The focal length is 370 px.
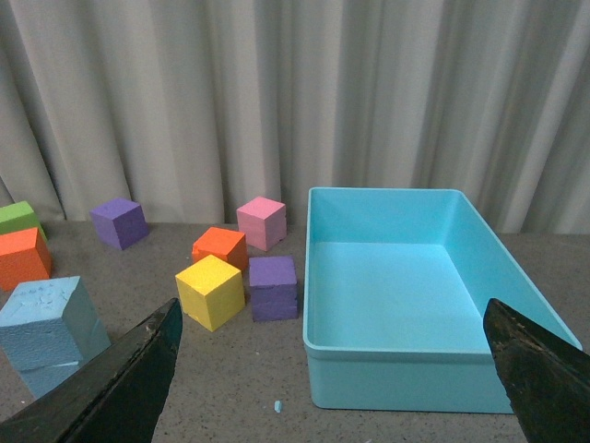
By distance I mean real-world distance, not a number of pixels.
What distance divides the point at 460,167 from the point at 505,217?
0.136 m

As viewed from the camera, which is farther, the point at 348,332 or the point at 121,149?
the point at 121,149

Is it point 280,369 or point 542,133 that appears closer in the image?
point 280,369

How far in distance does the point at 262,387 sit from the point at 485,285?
0.306 m

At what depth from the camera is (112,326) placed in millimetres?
468

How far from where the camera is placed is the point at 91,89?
0.563 meters

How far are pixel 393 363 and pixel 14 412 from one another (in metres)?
0.381

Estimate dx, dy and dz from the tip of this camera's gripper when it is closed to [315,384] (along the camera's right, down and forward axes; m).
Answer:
(0.011, 0.127, 0.245)

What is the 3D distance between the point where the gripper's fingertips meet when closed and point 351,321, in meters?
0.388

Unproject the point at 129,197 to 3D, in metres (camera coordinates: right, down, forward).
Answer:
(-0.307, -0.054, 0.676)

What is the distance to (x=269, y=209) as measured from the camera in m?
0.609

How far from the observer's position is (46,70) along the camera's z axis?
53.5 centimetres

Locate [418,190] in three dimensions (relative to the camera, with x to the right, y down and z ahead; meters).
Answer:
(0.196, -0.056, 0.582)

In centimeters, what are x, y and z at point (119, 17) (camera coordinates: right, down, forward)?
(-25.9, -30.6, 53.5)

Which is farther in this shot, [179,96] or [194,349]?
[179,96]

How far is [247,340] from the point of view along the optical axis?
17.50 inches

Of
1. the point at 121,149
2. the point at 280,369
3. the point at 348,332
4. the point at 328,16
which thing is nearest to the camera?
the point at 280,369

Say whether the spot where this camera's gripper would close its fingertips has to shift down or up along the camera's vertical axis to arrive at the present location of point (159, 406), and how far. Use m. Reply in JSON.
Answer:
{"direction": "down", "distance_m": 0.020}

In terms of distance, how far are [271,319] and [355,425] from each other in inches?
6.46

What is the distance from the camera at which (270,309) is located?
459mm

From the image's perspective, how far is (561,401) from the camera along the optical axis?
0.243 ft

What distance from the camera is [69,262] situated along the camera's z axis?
58.8 centimetres

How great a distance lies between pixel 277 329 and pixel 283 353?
0.038m

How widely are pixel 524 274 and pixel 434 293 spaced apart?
14.0cm

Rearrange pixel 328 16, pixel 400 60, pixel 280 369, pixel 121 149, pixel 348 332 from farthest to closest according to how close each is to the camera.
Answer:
pixel 121 149, pixel 400 60, pixel 328 16, pixel 348 332, pixel 280 369

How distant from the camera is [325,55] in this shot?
22.26 inches

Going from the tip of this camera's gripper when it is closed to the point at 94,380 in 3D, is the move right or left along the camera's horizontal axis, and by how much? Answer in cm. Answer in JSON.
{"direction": "left", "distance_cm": 4.6}
